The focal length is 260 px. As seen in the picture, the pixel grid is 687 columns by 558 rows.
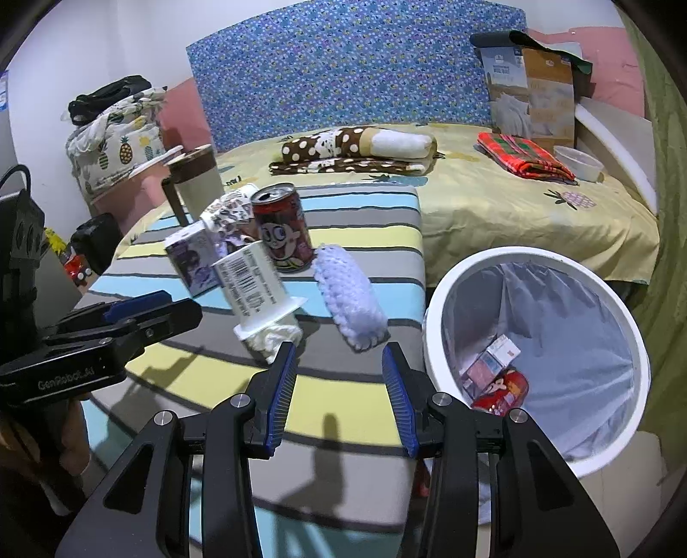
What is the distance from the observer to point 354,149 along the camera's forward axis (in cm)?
68.9

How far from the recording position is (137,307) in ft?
0.526

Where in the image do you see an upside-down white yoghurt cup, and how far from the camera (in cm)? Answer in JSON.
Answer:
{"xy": [253, 283], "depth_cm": 18.8}

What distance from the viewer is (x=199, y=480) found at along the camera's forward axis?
0.409 ft

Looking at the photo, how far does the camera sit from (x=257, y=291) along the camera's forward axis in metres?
0.189

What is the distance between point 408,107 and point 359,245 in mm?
1255

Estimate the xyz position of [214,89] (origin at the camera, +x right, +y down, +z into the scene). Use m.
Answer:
(-0.720, -1.163, 1.123)

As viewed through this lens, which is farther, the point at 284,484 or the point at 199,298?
the point at 199,298

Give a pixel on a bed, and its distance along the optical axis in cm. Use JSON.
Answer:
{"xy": [494, 206], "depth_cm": 47.8}

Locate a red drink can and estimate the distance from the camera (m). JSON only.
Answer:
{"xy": [284, 228], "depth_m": 0.250}

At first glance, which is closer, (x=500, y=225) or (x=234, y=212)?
(x=234, y=212)

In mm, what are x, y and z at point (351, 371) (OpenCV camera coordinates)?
(11, 62, 185)

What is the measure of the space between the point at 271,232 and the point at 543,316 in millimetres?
334

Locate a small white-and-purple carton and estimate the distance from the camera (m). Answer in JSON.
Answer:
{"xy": [191, 260], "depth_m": 0.258}

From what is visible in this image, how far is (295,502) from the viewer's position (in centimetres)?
11.7

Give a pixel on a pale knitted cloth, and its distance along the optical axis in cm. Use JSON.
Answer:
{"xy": [350, 296], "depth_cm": 19.6}

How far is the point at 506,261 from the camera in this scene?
0.247m

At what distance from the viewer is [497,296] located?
0.270 metres

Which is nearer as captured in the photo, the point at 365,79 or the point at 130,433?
the point at 130,433

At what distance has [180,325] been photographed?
136 mm

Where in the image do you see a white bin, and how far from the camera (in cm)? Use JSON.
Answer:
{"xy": [533, 361], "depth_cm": 26.4}

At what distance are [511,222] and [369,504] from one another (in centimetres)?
56.1

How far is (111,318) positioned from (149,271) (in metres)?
0.255
